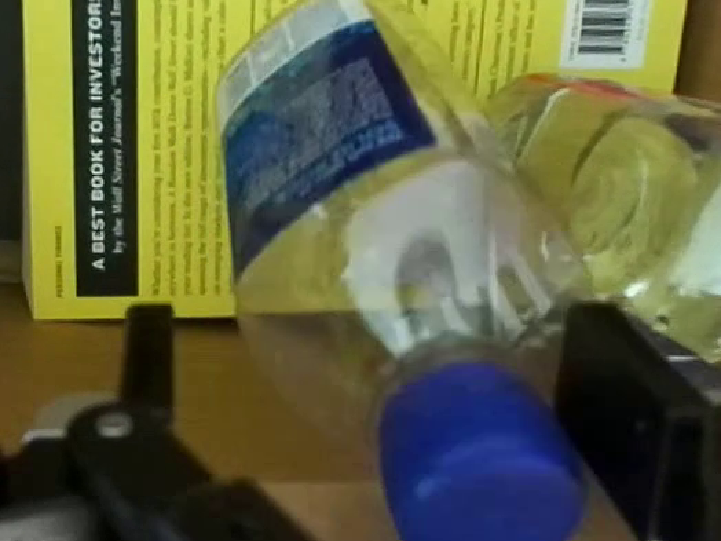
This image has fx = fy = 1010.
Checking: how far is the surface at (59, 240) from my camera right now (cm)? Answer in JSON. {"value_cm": 30.5}
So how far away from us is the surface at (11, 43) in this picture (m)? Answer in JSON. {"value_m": 0.312}
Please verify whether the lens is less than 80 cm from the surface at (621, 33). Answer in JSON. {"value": true}
